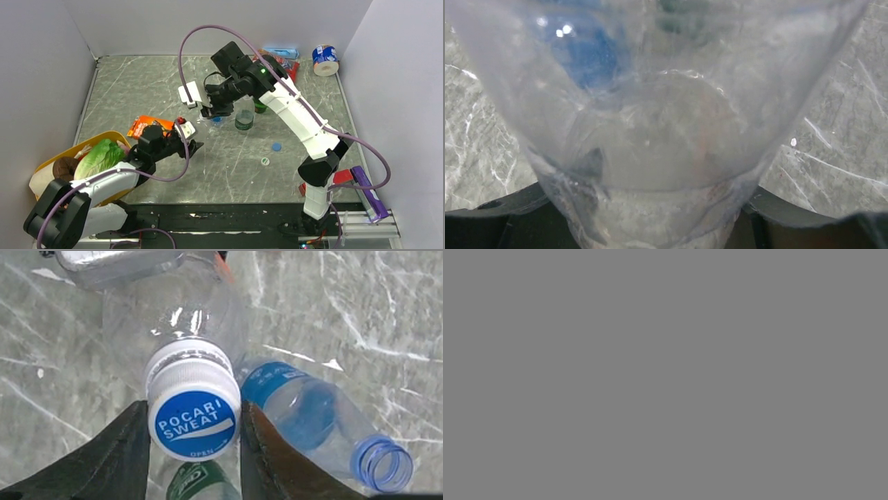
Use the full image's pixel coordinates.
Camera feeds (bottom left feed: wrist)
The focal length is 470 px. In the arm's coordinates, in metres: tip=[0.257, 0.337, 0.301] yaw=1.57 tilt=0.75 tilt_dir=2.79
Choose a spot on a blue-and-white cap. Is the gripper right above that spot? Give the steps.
Blue-and-white cap: pixel (192, 414)
Where the gripper would land: (193, 413)
Offset right in the image ≈ -0.004 m
Offset up in the image ≈ 0.003 m
Image right, in the arm's axes = (cos(yaw), sin(yaw)) = (cos(1.57), sin(1.57)) = (0.001, 1.000)
Image up, in the arm's axes = (-sin(yaw), cos(yaw)) = (-1.000, 0.001)
Move = offset right × image right + offset up × image up = -0.004 × (0.001, 1.000) + 0.003 × (-1.000, 0.001) = (-0.003, -0.004) m
Target = tip + move = (0.257, 0.337) + (-0.003, -0.004) = (0.254, 0.333) m
Distance to move = √((-0.003)² + (-0.004)²) = 0.005 m
Lined up (within 0.02 m)? 0.005 < 0.02, so yes
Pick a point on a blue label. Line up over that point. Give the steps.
Blue label: pixel (308, 413)
Where the gripper would land: (193, 413)
Offset right in the image ≈ 0.120 m
Offset up in the image ≈ -0.054 m
Image right, in the arm's axes = (cos(yaw), sin(yaw)) = (cos(1.57), sin(1.57)) = (0.001, 1.000)
Image up, in the arm's axes = (-sin(yaw), cos(yaw)) = (-1.000, 0.001)
Move = offset right × image right + offset up × image up = 0.120 × (0.001, 1.000) + (-0.054) × (-1.000, 0.001) = (0.054, 0.120) m
Target = tip + move = (0.257, 0.337) + (0.054, 0.120) = (0.311, 0.457) m
Distance to move = √(0.054² + 0.120²) = 0.132 m
Lined up before the move (within 0.02 m)? 0.132 ≥ 0.02, so no
